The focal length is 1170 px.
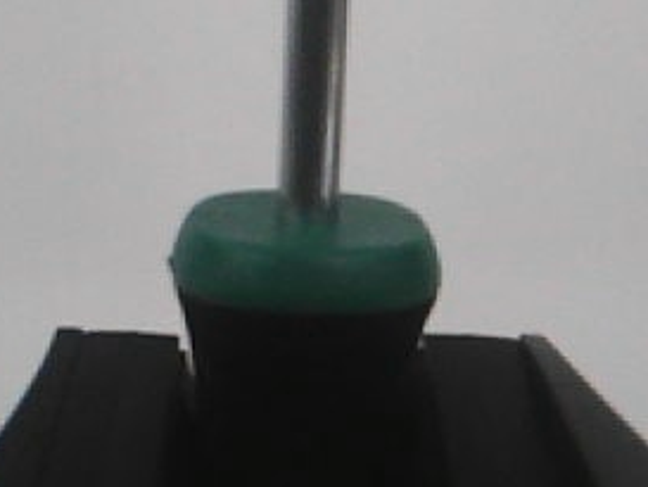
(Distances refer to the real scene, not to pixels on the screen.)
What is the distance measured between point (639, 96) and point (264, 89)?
0.257 feet

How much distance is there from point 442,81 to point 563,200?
0.115 feet

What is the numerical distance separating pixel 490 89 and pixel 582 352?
0.189ft

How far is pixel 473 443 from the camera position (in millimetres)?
95

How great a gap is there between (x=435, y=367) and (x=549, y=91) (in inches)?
6.09

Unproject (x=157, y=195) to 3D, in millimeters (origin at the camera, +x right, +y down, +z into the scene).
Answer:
(-34, -10, 242)

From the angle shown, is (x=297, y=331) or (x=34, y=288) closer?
(x=297, y=331)

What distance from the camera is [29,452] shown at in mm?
90

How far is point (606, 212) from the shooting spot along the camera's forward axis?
24.6cm

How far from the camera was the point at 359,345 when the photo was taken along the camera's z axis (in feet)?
0.314

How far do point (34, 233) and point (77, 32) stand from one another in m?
0.042

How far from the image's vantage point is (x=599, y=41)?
24.4cm

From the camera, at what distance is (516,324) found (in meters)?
0.247

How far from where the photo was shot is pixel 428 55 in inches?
9.56

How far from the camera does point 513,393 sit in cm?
10.1

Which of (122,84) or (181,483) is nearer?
(181,483)

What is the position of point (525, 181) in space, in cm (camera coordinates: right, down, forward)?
(4.2, -1.3, 24.5)

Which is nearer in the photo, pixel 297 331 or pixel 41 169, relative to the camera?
pixel 297 331

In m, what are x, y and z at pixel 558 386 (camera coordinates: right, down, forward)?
(0.019, 0.012, 0.099)

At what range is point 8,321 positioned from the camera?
242mm
